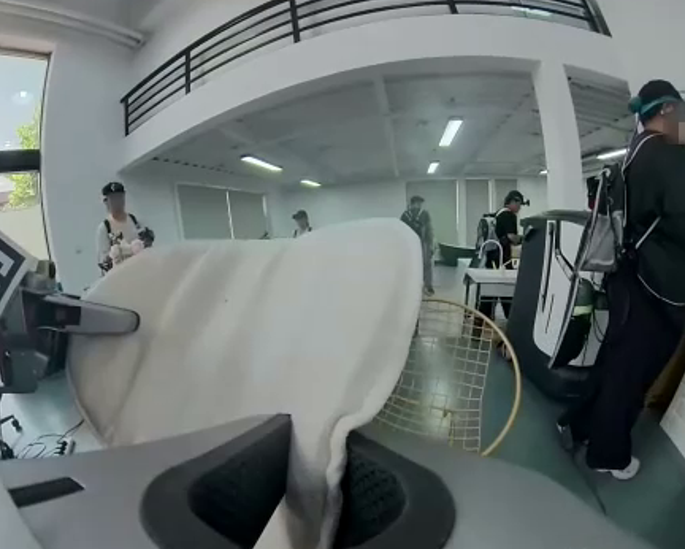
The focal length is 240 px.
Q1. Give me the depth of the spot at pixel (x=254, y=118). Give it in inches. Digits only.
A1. 110.3

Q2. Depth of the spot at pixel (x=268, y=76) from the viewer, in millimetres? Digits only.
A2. 1902

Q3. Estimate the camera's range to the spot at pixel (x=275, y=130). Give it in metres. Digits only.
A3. 3.276

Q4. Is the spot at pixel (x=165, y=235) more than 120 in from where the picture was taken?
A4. Yes

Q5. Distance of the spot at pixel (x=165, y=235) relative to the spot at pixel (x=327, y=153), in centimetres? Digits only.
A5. 353.4

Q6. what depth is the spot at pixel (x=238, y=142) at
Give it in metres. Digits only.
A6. 3.526

